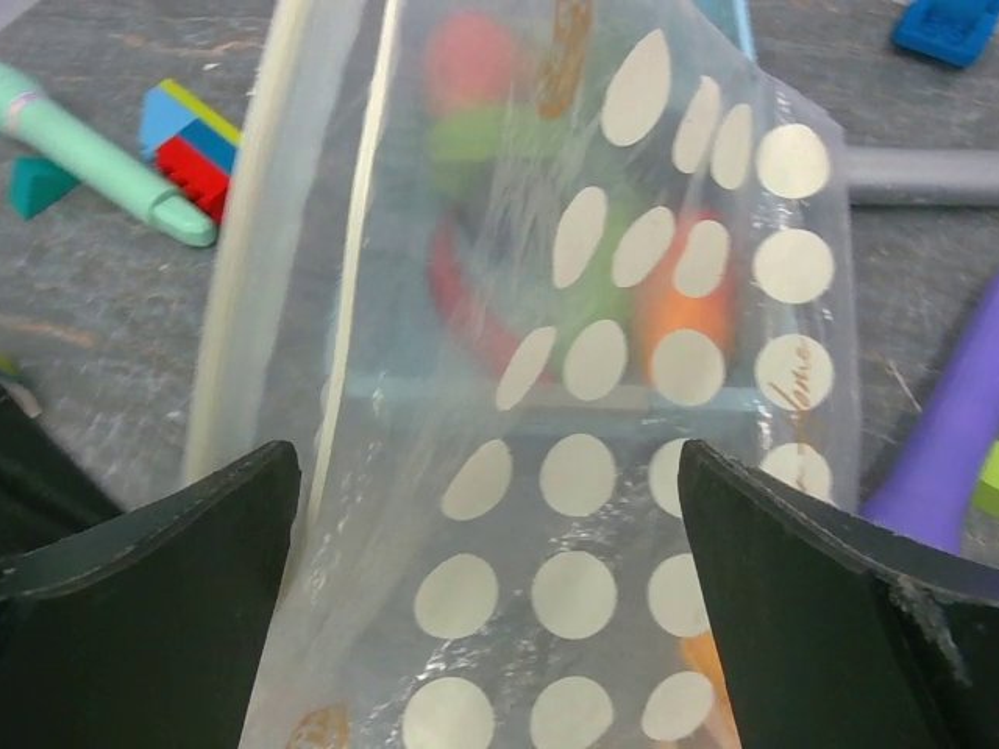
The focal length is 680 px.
How close are the fingertips to the purple stick at pixel x=968, y=390, distance-wise? Answer: ~30.1cm
